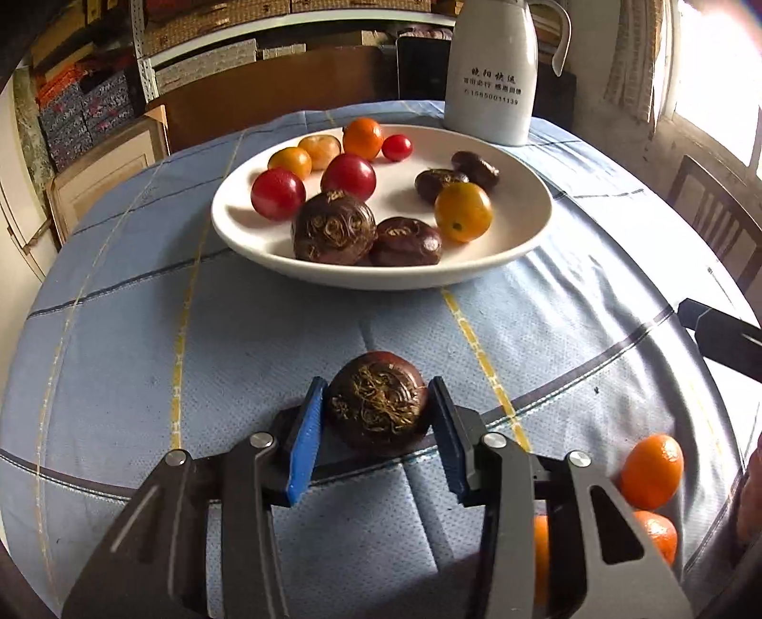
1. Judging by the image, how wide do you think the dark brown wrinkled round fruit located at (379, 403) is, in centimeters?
3.8 centimeters
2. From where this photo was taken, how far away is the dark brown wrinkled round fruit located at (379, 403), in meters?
0.099 meters
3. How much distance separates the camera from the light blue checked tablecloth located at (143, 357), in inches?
5.4 inches
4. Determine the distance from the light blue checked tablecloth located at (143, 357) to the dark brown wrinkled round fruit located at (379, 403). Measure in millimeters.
149 millimeters
